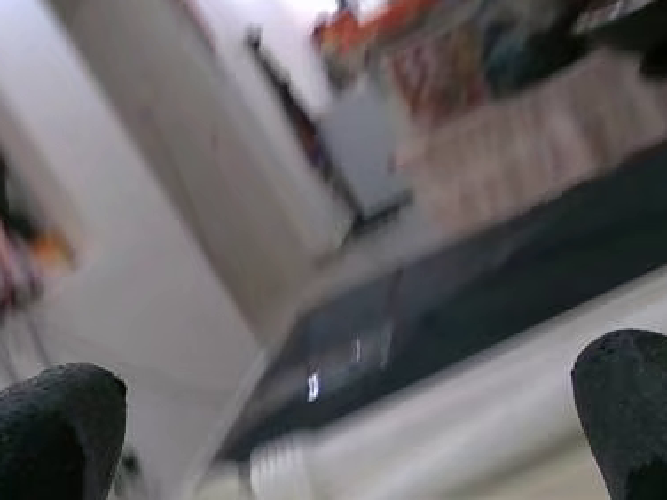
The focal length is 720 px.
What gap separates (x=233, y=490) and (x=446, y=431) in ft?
0.48

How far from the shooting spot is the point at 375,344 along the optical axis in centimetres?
58.2

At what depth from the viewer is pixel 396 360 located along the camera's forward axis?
526 millimetres

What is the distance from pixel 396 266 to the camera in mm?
759

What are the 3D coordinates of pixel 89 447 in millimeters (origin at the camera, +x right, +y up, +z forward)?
(-29, -23, 83)

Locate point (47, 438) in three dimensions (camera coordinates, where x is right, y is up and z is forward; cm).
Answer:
(-3.0, -2.0, 7.4)

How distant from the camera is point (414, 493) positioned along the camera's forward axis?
1.114 ft

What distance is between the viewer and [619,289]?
45.4 centimetres

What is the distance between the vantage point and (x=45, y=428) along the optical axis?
7.5 cm

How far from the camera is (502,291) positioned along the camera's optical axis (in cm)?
55.1

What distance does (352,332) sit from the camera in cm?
64.3

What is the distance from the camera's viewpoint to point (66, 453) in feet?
0.25

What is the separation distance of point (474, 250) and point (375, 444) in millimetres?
326

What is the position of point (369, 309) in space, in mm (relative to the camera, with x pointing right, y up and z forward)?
(32, -58, 683)
